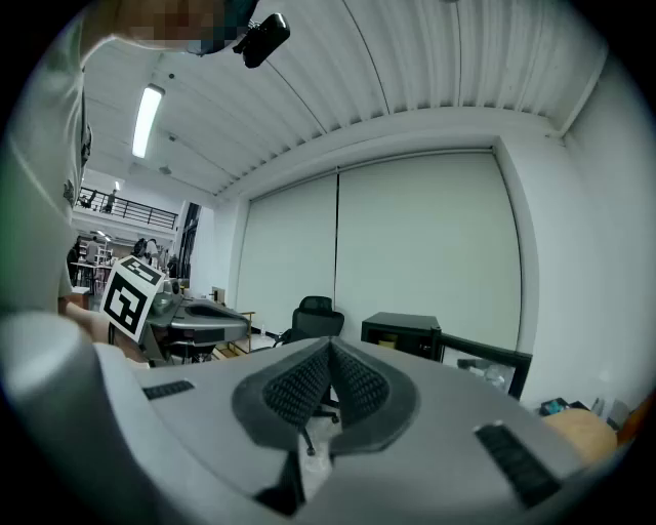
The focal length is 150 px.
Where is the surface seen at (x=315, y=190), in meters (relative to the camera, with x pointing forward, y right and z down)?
(1.952, -0.190, -0.974)

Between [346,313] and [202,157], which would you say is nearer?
[346,313]

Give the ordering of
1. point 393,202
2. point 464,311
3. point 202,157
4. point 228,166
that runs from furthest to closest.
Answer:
point 228,166 → point 202,157 → point 393,202 → point 464,311

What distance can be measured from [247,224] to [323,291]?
6.594 ft

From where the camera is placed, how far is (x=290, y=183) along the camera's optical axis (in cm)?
218.7

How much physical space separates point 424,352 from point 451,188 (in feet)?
4.792

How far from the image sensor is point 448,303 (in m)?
1.105

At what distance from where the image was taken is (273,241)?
218.7 cm

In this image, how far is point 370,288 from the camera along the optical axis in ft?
4.750

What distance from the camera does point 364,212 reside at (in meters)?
1.582

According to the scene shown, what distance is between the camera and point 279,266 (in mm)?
2059

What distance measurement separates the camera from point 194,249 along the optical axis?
3602 mm

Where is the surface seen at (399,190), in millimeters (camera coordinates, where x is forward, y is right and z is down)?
(1431, 718, -750)

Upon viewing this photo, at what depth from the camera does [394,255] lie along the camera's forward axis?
54.53 inches

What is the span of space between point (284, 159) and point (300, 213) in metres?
0.875

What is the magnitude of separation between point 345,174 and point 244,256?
2095 mm

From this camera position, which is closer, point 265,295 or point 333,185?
point 333,185

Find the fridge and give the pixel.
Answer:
(402, 333)
